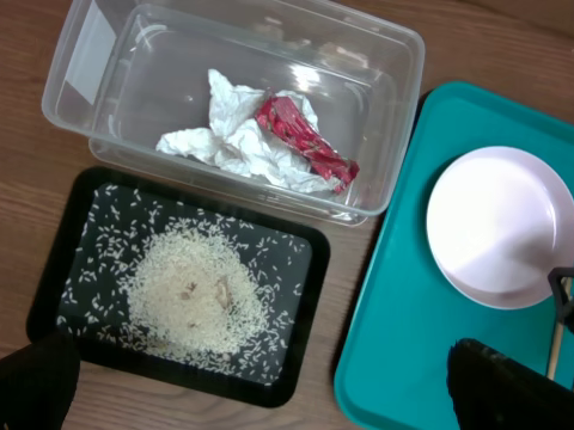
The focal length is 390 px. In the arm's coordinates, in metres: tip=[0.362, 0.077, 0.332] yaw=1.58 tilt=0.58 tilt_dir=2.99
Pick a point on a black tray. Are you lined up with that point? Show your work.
Black tray: at (242, 388)
Where the gripper would land: (230, 280)
Error right in the image ≈ 0.015 m
Error up in the image ≈ -0.115 m
Image right, in the arm's axes = (cos(yaw), sin(yaw)) = (cos(1.58), sin(1.58)) = (-0.009, 1.000)
Image up, in the arm's axes = (-sin(yaw), cos(yaw)) = (-1.000, -0.009)
Move = error right × image right + error up × image up = 0.015 × (-0.009, 1.000) + (-0.115) × (-1.000, -0.009) = (0.115, 0.016) m
New position = tip + move = (0.362, 0.077) + (0.115, 0.016) = (0.477, 0.093) m
Distance to move = √(0.115² + 0.016²) = 0.116 m
Lined up (within 0.02 m)? 0.116 ≥ 0.02, so no
